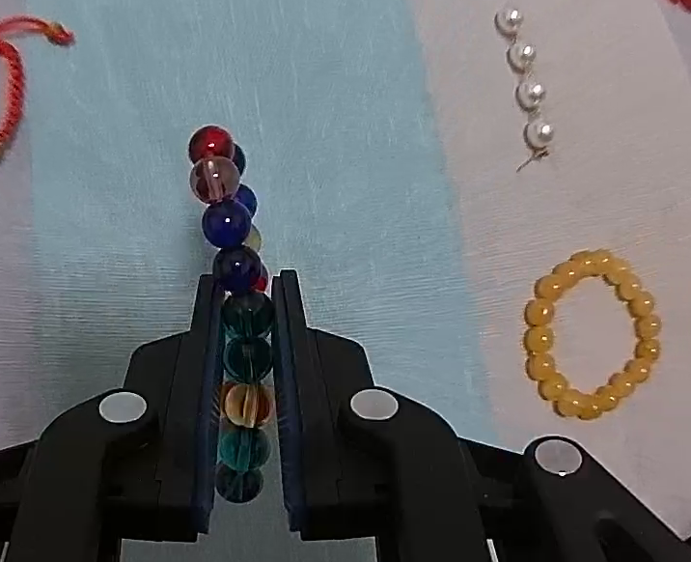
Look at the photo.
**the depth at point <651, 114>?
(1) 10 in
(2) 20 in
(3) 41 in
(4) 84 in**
1

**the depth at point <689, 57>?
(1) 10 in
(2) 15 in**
1

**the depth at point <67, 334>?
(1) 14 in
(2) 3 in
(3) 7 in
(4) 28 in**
3

